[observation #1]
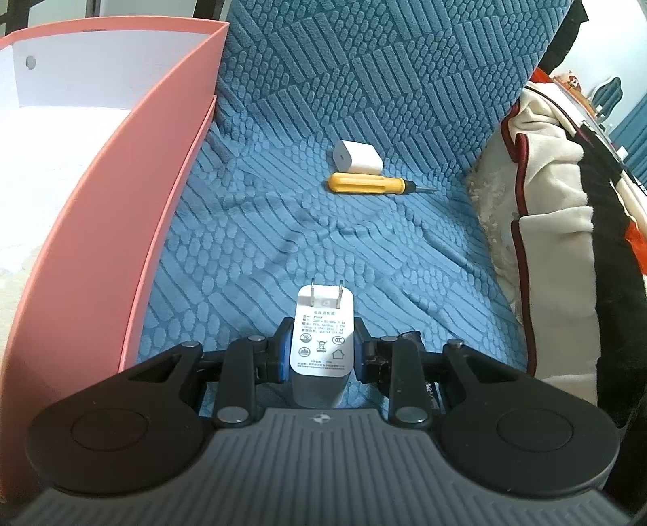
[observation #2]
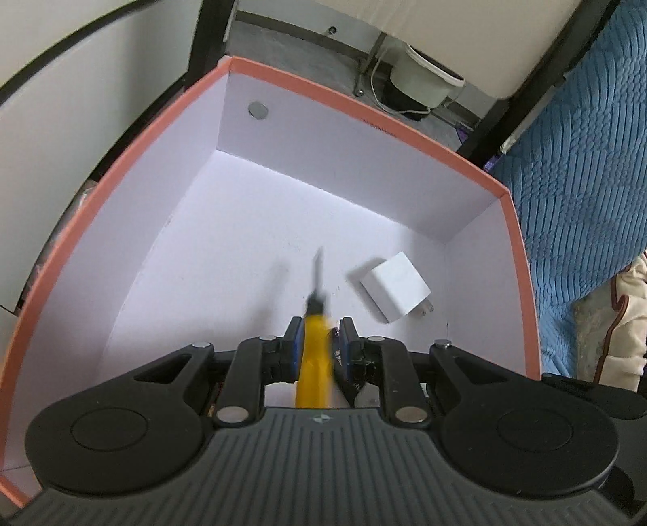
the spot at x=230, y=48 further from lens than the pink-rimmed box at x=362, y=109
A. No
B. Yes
B
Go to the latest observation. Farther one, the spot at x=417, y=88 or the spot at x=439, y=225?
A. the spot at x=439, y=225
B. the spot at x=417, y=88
B
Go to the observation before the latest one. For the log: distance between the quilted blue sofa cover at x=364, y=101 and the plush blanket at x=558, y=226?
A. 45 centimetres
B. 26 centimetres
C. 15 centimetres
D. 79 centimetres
B
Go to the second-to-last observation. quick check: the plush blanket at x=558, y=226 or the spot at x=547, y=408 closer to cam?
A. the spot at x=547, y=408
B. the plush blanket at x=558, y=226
A
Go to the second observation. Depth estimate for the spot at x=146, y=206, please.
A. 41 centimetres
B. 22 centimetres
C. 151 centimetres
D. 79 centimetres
B
